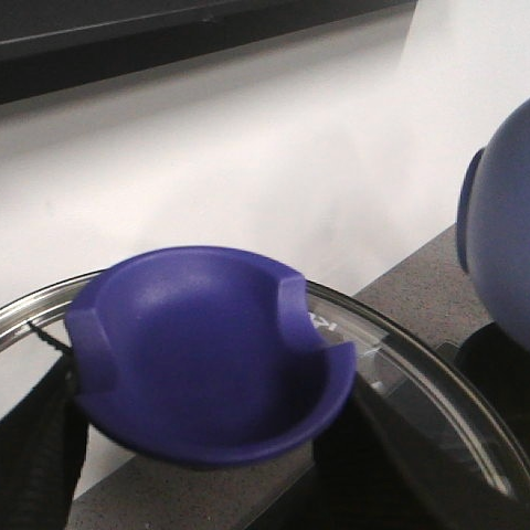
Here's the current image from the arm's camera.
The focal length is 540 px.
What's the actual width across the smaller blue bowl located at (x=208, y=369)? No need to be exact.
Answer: 2 in.
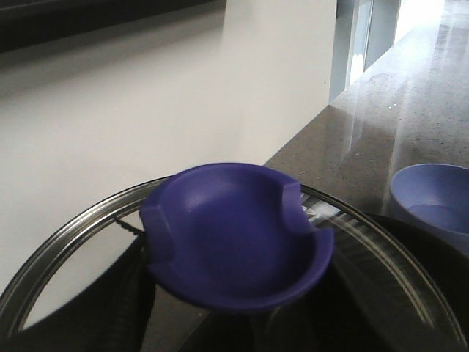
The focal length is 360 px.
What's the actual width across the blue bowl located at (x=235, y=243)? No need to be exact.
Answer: 2 in.
